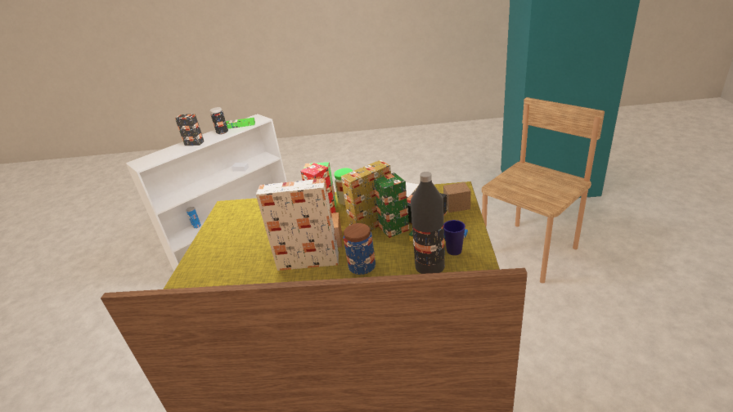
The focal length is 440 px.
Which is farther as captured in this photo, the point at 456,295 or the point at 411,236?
the point at 411,236

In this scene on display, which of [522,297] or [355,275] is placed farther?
[355,275]

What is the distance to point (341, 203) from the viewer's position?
1668 mm

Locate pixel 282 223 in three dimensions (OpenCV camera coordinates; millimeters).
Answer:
(-244, 51, 1291)

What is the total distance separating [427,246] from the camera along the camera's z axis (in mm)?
1232

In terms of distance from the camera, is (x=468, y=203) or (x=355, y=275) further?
(x=468, y=203)

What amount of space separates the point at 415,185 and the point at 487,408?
765 mm

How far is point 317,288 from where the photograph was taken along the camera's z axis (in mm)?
1067

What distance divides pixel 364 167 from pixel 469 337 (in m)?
0.616

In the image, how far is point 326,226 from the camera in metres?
1.298

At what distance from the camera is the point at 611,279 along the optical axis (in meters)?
2.382

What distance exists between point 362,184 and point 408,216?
21.1cm

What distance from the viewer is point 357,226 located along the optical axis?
129.8 centimetres

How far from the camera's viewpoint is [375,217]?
58.89 inches

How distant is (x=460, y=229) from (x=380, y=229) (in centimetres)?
28.8

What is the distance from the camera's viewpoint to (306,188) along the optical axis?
4.056 feet

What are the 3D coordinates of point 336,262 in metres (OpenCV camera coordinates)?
(-0.092, 0.176, 1.370)
